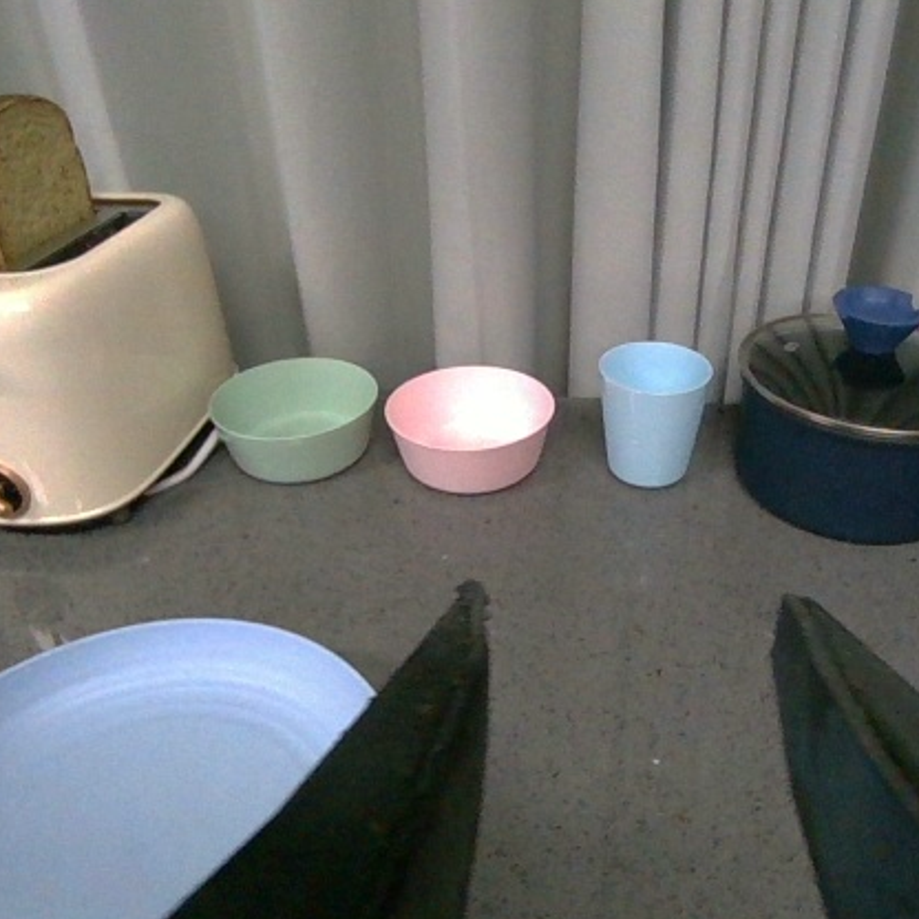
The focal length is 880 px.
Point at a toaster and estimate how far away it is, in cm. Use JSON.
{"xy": [49, 356], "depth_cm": 49.8}
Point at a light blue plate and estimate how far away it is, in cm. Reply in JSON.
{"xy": [93, 778], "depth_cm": 38.5}
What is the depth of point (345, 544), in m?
0.559
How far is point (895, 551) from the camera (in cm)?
55.7
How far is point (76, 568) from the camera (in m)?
0.537
